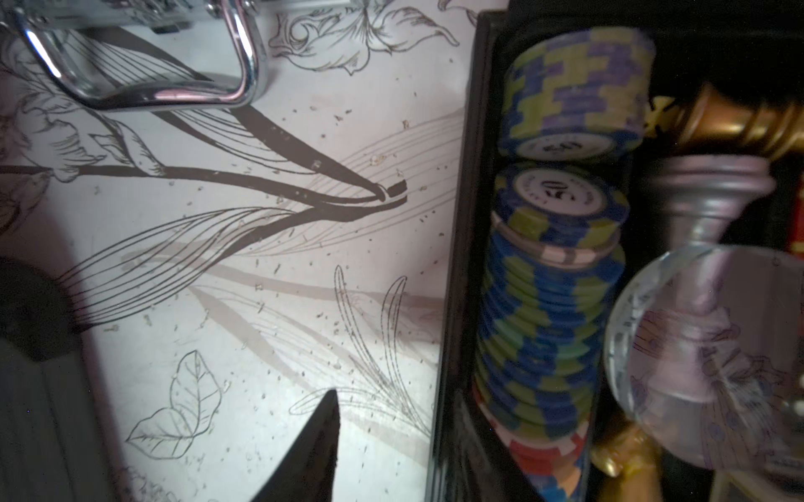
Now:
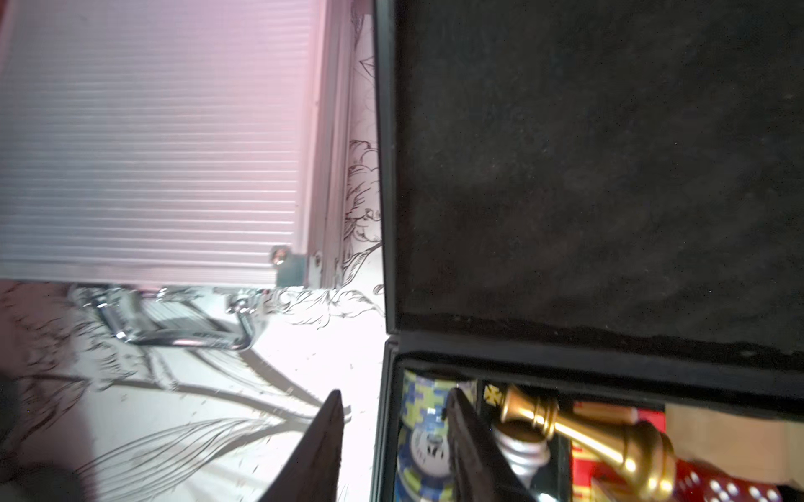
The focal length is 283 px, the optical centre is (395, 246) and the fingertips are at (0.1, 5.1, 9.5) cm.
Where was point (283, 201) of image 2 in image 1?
out of view
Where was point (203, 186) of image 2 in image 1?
out of view
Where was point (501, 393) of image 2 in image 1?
[678, 105]
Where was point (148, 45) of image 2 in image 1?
out of view
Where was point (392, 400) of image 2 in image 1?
[489, 116]
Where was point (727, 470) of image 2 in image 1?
out of view
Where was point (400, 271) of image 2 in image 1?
out of view
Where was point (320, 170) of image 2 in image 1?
out of view
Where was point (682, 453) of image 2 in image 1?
out of view
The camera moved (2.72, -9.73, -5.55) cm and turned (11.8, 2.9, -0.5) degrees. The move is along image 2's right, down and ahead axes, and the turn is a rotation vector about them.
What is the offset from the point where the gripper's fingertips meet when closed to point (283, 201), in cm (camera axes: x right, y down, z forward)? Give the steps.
Same point in image 1: out of view, so can't triangulate
Depth by eye ≈ 14.1 cm
Right of the camera = (x - centre x) × depth / focal length = (283 - 395) × 14.1 / 283 = -5.6 cm
Down from the camera = (y - centre y) × depth / focal length = (201 - 246) × 14.1 / 283 = -2.2 cm
Offset = (right, down, depth) - fingertips = (-5.6, -2.2, 14.1) - (0.1, 5.1, 9.5) = (-5.7, -7.3, 4.6) cm
If I closed now, would that point be between the fingertips? no
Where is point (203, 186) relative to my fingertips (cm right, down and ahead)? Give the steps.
Same point in image 1: out of view, so can't triangulate
Depth by eye ≈ 14.5 cm
Right of the camera ≈ -9.9 cm
Down from the camera ≈ -2.9 cm
Offset = (right, down, depth) - fingertips = (-9.9, -2.9, 14.5) - (0.1, 5.1, 9.5) = (-10.0, -8.0, 5.0) cm
If I closed now, would that point be between the fingertips? no
